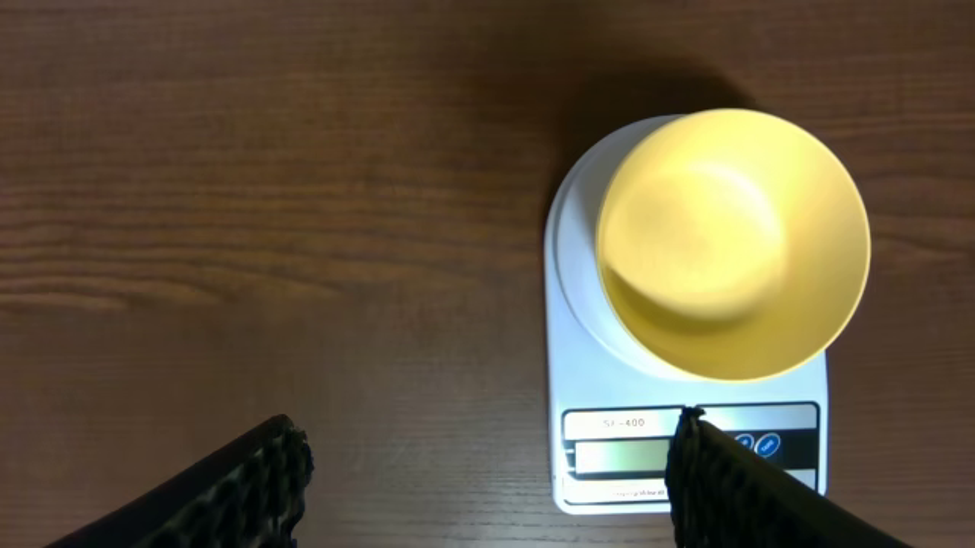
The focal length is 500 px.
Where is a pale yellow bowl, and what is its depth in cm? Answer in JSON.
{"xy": [733, 230], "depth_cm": 25.7}
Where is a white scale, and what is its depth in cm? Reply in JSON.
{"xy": [620, 393], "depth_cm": 27.1}
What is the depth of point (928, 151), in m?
0.29
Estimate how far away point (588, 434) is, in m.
0.27
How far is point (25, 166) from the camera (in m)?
0.31
